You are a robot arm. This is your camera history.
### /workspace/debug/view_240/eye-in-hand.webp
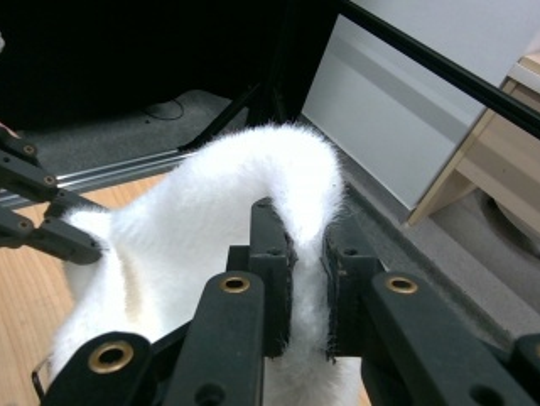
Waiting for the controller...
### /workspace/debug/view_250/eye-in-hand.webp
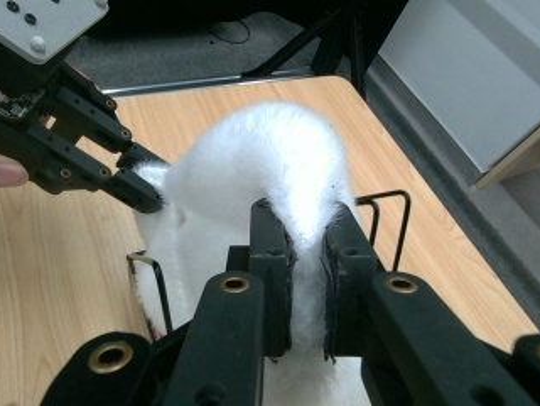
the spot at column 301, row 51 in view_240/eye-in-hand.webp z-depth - 1.4 m
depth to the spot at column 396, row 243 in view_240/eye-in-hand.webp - 1.4 m
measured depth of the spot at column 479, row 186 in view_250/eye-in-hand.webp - 1.4 m
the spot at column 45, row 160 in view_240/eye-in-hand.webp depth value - 1.3 m
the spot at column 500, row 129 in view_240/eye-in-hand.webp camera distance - 1.2 m
